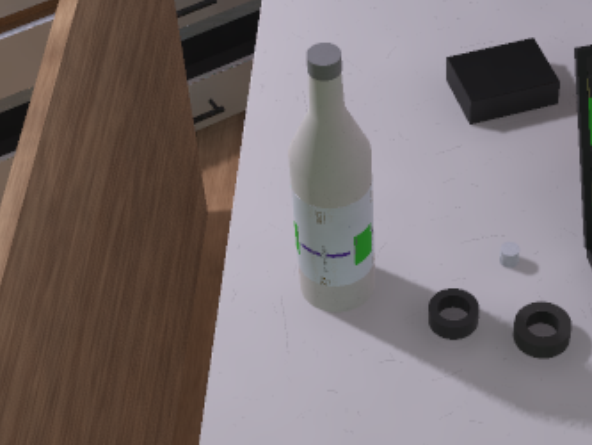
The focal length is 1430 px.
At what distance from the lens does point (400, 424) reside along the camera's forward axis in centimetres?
132.8

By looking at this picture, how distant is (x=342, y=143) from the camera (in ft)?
4.186

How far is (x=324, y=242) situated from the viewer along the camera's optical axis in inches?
53.15

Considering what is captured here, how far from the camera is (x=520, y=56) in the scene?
1.615 metres

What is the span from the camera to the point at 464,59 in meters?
1.616

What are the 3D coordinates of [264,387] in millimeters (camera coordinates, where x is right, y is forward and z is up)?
(-31, 1367, -157)

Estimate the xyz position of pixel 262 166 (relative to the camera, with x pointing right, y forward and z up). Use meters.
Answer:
(-0.036, 1.569, 0.061)

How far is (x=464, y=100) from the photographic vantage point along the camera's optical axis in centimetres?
159.0

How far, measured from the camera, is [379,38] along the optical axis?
5.588ft

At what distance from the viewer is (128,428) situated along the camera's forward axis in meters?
1.845

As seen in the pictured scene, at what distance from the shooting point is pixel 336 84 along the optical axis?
4.069 ft
